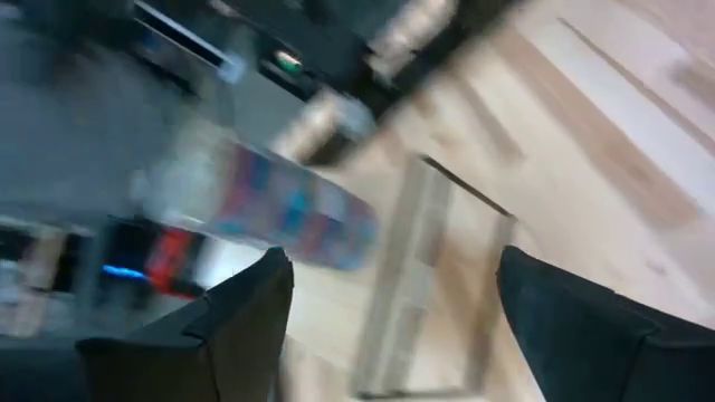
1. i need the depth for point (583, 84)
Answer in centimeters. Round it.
41 centimeters.
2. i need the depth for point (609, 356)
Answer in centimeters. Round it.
6 centimeters.
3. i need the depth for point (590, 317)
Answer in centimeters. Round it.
7 centimeters.
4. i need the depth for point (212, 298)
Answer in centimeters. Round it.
7 centimeters.
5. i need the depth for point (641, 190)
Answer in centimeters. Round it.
34 centimeters.
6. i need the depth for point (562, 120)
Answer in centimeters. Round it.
42 centimeters.
